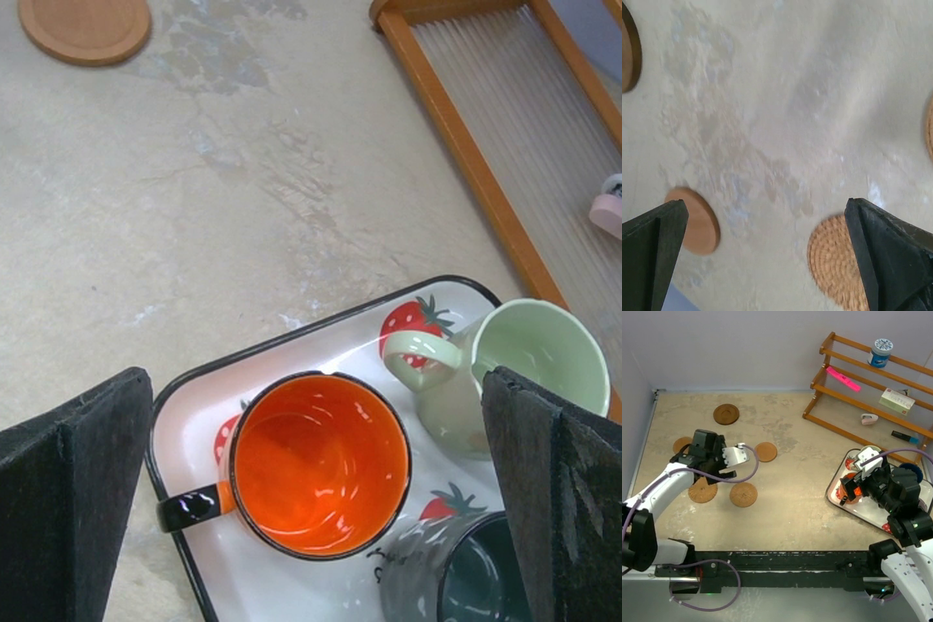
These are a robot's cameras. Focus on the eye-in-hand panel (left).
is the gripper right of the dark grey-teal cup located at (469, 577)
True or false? false
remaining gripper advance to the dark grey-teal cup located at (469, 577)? That'd be 1.1 cm.
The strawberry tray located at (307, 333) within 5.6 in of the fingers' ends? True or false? false
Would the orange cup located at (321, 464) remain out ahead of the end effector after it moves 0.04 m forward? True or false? true
